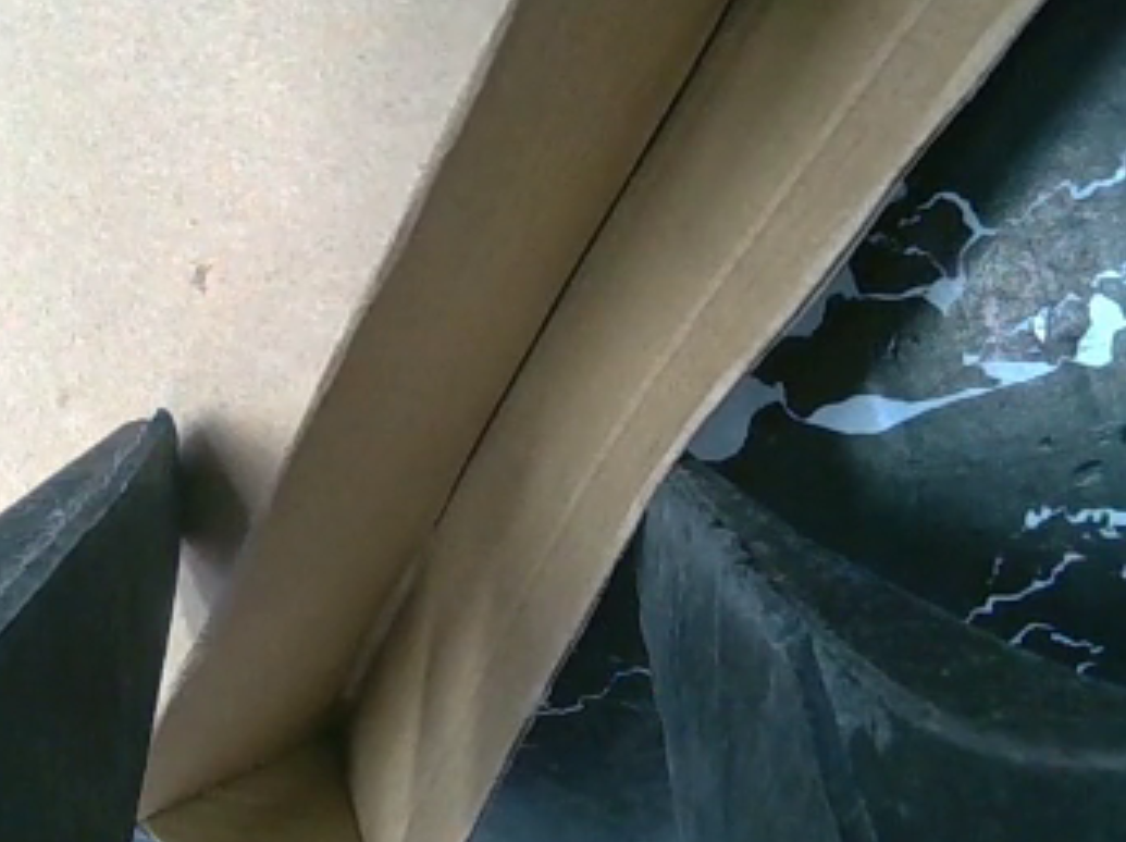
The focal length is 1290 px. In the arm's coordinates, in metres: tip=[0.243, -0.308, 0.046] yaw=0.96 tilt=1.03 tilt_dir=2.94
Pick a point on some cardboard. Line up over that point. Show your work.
Cardboard: pixel (292, 109)
Going straight down, the gripper lands at: (408, 474)
Offset right in the image: about -0.002 m
Offset up in the image: about 0.040 m
Image right, in the arm's axes = (cos(yaw), sin(yaw)) = (cos(0.96), sin(0.96)) = (0.574, 0.819)
Image up, in the arm's axes = (-sin(yaw), cos(yaw)) = (-0.819, 0.574)
Move = offset right * image right + offset up * image up = -0.002 * (0.574, 0.819) + 0.040 * (-0.819, 0.574) = (-0.034, 0.021) m
Goal = tip + move = (0.243, -0.308) + (-0.034, 0.021) = (0.209, -0.287) m
Distance to move = sqrt((-0.034)^2 + 0.021^2) = 0.040 m
Already lined up (within 0.02 m)? 0.040 >= 0.02, so no
